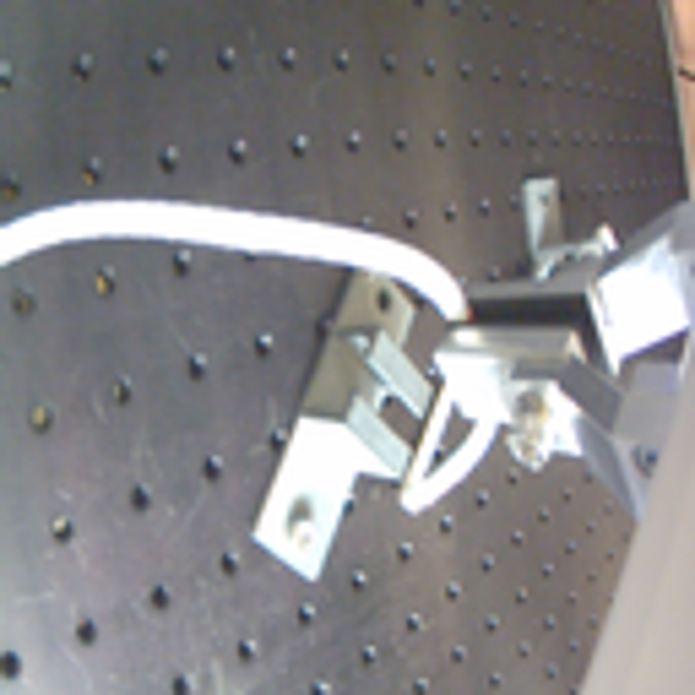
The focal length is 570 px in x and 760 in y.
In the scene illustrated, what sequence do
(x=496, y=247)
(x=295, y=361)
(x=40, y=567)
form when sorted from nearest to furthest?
(x=40, y=567) → (x=295, y=361) → (x=496, y=247)

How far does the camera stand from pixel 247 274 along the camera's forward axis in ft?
0.603

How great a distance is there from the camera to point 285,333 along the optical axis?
192 mm

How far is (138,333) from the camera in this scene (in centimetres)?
16.1

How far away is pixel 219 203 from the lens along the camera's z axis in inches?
7.02

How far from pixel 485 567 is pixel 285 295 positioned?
0.144m

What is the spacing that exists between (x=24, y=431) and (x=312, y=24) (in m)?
0.146

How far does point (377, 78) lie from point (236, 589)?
154 mm

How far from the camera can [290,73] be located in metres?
0.195

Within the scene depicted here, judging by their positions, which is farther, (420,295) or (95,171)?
(420,295)

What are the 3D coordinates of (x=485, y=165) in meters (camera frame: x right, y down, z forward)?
(0.068, -0.064, 0.260)

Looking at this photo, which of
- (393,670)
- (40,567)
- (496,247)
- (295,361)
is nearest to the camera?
(40,567)

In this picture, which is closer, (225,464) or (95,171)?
(95,171)

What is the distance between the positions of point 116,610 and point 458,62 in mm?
222

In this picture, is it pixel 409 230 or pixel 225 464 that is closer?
pixel 225 464

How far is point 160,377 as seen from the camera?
0.543 ft

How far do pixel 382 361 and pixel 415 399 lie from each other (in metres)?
0.018

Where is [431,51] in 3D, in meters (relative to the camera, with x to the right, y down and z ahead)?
(0.040, -0.099, 0.240)

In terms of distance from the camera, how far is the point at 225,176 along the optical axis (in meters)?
0.179

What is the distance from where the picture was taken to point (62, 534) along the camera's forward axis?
0.149 meters

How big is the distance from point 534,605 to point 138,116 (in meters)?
0.256

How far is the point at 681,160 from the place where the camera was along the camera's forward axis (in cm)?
43.6

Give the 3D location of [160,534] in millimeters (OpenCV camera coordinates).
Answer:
(-55, 43, 164)
